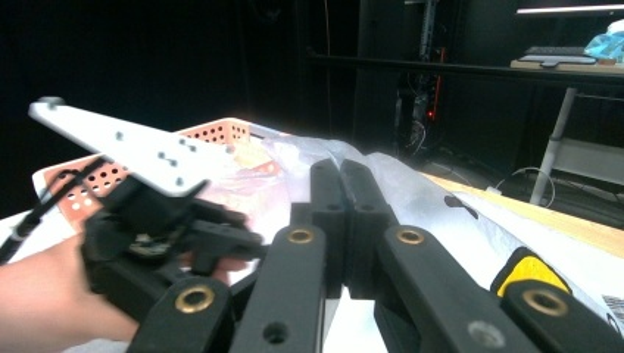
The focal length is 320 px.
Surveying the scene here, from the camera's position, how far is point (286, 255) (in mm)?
65

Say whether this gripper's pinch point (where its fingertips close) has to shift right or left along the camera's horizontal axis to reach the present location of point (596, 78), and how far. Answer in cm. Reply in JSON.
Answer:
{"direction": "right", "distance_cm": 70.4}

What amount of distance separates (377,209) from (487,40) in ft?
6.49

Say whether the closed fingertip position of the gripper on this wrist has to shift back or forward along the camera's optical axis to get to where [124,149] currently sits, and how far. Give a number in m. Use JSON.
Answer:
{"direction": "forward", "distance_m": 0.039}

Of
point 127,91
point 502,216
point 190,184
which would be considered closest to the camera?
point 190,184

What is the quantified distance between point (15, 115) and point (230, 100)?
2.442ft

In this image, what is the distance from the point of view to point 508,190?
1.63 m

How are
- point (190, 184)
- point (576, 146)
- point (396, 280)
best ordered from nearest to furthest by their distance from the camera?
point (396, 280) → point (190, 184) → point (576, 146)

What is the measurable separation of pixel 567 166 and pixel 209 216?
1.62 meters

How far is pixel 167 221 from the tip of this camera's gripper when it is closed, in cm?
10.7

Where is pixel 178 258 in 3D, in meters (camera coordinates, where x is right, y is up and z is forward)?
(-0.078, -0.048, 0.187)

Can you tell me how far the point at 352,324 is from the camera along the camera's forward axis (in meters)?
0.27

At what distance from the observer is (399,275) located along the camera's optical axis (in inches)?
2.47

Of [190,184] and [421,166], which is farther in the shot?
[421,166]

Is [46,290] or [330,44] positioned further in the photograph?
[330,44]

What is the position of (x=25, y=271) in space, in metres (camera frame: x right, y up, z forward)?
(-0.159, -0.053, 0.177)

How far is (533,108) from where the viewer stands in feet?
4.80

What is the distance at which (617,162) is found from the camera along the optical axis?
124.7 cm

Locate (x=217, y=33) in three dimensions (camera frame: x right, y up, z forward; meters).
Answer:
(-0.387, 0.590, 1.310)

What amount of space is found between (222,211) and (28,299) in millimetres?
113

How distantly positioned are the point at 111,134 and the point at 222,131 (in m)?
0.42

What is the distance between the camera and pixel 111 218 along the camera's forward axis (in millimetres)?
172

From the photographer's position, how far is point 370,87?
1451mm

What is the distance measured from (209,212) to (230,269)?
45 millimetres

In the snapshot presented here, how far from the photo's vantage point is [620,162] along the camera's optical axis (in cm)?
124.0

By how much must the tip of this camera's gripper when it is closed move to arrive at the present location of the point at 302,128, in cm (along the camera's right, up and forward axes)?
(-5.3, 24.2, 146.7)

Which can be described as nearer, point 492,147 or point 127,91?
point 127,91
